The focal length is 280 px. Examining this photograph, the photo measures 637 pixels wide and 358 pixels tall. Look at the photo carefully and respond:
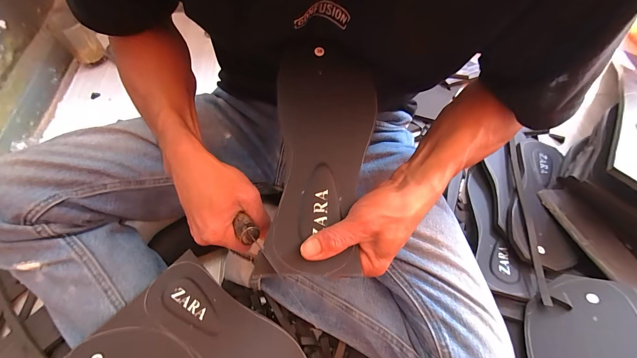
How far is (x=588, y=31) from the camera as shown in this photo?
0.722 feet

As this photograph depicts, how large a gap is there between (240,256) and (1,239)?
0.254 metres

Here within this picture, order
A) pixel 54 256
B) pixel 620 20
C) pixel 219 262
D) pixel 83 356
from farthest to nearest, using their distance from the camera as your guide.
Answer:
pixel 219 262 → pixel 54 256 → pixel 83 356 → pixel 620 20

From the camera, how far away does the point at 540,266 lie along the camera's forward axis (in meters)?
0.381

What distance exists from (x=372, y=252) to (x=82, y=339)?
0.364 metres

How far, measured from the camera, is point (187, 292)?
1.115 ft

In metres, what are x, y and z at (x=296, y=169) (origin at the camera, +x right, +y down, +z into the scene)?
(-0.021, -0.009, 0.268)

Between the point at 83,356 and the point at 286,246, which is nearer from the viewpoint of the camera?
the point at 286,246

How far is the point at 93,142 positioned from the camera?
360 mm

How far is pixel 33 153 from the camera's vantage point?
330 millimetres

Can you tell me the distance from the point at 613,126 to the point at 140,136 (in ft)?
2.251

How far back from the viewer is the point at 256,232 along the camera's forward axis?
27.3cm

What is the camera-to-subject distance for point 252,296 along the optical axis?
420 mm

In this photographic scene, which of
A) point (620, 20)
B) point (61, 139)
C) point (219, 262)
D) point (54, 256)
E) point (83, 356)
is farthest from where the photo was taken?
point (219, 262)

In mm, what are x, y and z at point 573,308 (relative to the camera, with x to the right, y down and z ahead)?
(314, 159, 349)

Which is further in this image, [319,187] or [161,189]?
[161,189]

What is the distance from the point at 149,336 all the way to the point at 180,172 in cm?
19.6

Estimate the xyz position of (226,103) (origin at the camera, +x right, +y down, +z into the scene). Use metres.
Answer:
(-0.137, -0.113, 0.424)

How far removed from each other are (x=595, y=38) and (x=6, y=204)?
56.6 centimetres

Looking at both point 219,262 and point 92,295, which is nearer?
point 92,295

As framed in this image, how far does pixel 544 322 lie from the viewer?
352 mm

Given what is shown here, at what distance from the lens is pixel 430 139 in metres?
0.301

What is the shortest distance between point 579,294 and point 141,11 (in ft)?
2.011
